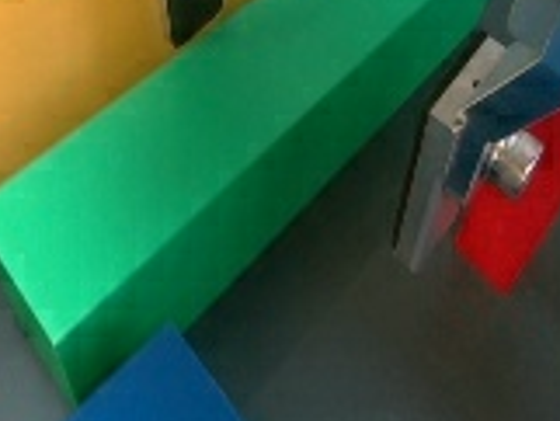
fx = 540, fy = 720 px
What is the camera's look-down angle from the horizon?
51 degrees
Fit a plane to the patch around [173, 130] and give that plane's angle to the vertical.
90 degrees
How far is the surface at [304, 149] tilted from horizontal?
89 degrees
